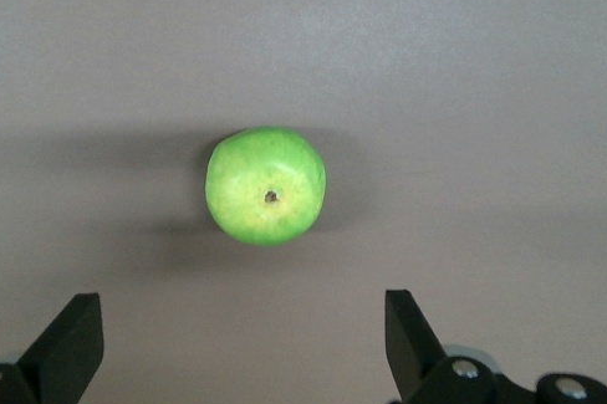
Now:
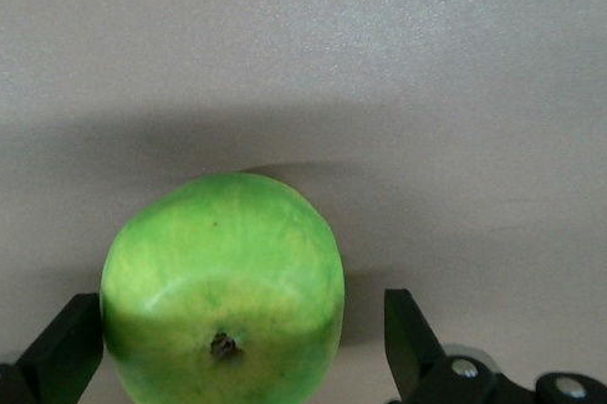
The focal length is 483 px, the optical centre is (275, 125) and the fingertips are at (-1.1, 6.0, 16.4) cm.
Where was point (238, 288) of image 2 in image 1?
[281, 170]
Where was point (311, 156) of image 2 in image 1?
[314, 122]
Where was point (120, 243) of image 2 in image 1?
[222, 150]
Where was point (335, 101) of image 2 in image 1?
[328, 95]
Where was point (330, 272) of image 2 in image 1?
[320, 172]
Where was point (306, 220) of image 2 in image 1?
[311, 148]
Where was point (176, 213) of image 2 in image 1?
[252, 137]
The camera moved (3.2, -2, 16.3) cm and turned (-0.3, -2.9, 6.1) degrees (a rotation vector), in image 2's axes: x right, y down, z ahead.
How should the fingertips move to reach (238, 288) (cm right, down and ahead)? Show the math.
In image 1: (281, 170)
Lens distortion: small
Without the rotation = (281, 170) rotated by (0.3, 2.9, -6.1) degrees = (310, 165)
Disparity in y = 165 - 288 = -123 px
Pixels from centre = 165 - 125 = 40 px
Depth = (focal length × move down - pixels from centre × move ahead) / disparity = (483 × (-2) - 40 × 16.3) / (-123) = (-966 - 652) / (-123) = -1618 / (-123) = 13.2 cm
Right of the camera = (x - centre x) × depth / focal length = (238 - 275) × 13.2 / 483 = -1.0 cm
Down from the camera = (y - centre y) × depth / focal length = (288 - 125) × 13.2 / 483 = 4.5 cm
Offset = (right, down, depth) - fingertips = (-1.0, 4.5, 13.2) - (-1.1, 6.0, 16.4) = (0.1, -1.5, -3.2) cm
Between the fingers? no
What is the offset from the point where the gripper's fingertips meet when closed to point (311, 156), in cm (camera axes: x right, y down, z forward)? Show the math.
In image 1: (314, 122)
Lens distortion: small
Without the rotation = (314, 122) rotated by (0.3, 2.9, -6.1) degrees = (338, 114)
Disparity in y = 114 - 156 = -42 px
Pixels from centre = 114 - 125 = -11 px
Depth = (focal length × move down - pixels from centre × move ahead) / disparity = (483 × (-2) - (-11) × 16.3) / (-42) = (-966 - (-179.3)) / (-42) = -786.7 / (-42) = 18.7 cm
Right of the camera = (x - centre x) × depth / focal length = (311 - 275) × 18.7 / 483 = 1.4 cm
Down from the camera = (y - centre y) × depth / focal length = (156 - 125) × 18.7 / 483 = 1.2 cm
Offset = (right, down, depth) - fingertips = (1.4, 1.2, 18.7) - (-1.1, 6.0, 16.4) = (2.5, -4.8, 2.3) cm
Between the fingers? no
